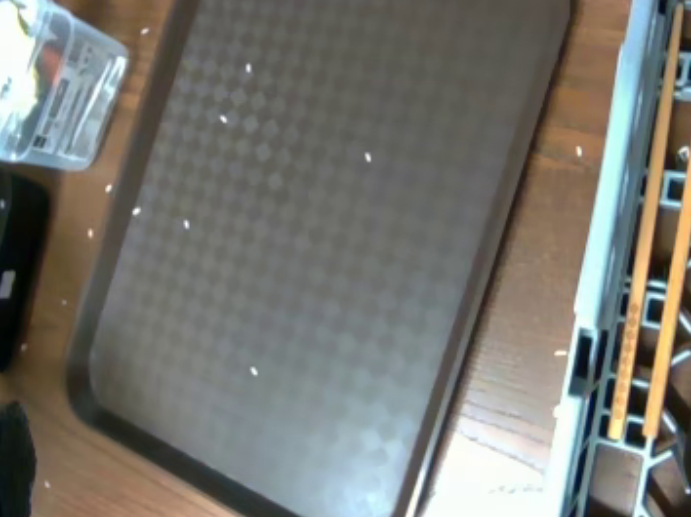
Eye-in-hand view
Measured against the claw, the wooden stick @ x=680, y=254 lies right.
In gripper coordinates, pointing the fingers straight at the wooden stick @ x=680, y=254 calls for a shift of 16 cm right and 8 cm down.
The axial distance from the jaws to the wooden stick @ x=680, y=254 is 22 cm.
